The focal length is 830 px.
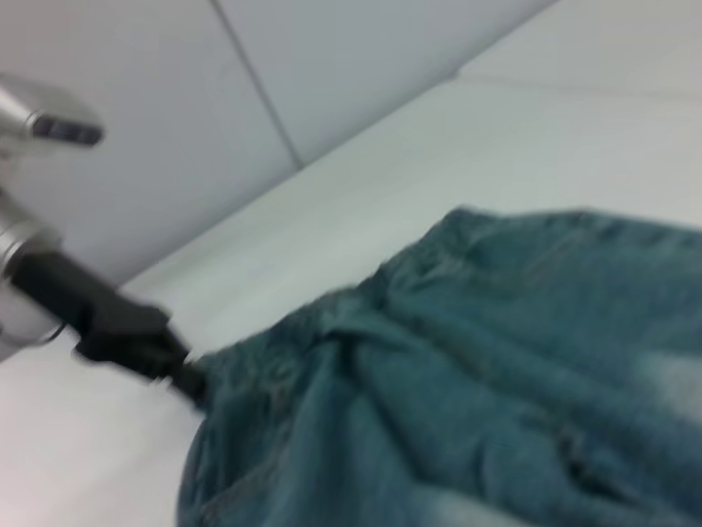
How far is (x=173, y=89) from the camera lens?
808mm

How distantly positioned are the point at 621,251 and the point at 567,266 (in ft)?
0.105

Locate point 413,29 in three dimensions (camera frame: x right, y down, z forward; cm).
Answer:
(6.7, -24.8, 88.3)

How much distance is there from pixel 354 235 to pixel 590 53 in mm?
303

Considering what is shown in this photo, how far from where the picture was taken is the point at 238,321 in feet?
2.189

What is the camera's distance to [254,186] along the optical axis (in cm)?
88.4

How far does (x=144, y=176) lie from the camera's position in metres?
0.832

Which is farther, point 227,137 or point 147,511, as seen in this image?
point 227,137

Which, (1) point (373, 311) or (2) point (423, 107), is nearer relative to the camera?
(1) point (373, 311)

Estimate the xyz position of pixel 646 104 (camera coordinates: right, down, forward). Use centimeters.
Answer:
(23.0, -12.4, 65.7)

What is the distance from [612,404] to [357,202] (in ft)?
1.338

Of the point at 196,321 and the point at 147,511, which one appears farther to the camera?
the point at 196,321

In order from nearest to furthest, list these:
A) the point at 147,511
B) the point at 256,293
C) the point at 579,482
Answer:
the point at 579,482
the point at 147,511
the point at 256,293

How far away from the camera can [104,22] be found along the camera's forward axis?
0.761m

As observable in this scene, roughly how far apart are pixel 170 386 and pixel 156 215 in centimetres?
31.5

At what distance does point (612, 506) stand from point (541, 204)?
0.981 ft

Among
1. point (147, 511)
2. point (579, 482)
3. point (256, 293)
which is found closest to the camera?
point (579, 482)

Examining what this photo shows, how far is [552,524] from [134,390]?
15.32 inches

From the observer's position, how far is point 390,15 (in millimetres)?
867

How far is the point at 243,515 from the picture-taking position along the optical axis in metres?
0.452

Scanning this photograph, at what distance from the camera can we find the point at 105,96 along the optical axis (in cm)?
78.6

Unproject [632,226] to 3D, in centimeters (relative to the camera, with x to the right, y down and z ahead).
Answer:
(17.2, -2.3, 51.7)

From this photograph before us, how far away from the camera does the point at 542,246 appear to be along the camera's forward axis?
0.542 metres
